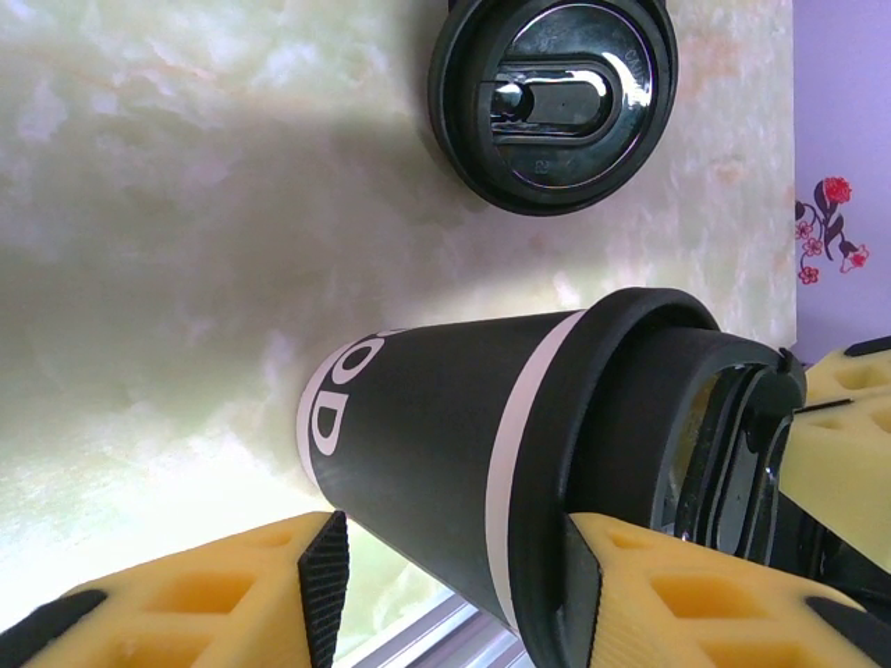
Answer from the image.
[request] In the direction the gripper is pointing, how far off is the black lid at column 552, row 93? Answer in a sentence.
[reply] Along where the gripper points, the separation between its tips and the black lid at column 552, row 93 is 13.0 centimeters.
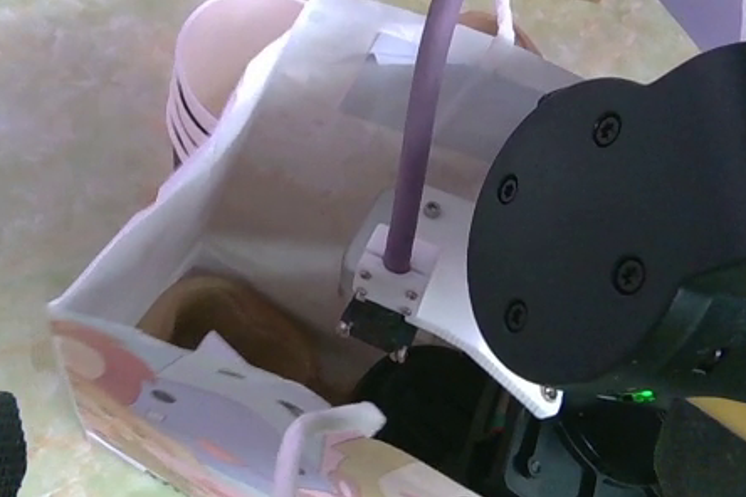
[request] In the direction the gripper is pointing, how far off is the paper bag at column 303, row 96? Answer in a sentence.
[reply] Along where the gripper points, the separation between its tips and the paper bag at column 303, row 96 is 12.3 centimeters.
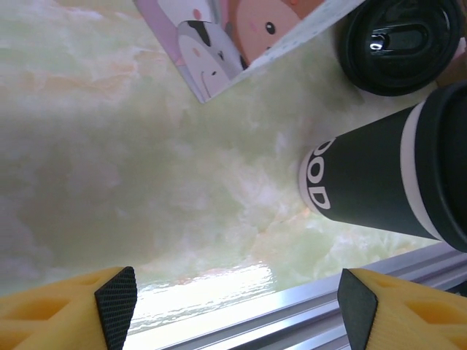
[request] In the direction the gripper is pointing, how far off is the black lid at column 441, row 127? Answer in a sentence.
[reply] Along where the gripper points, the separation between its tips and the black lid at column 441, row 127 is 5.4 centimeters.
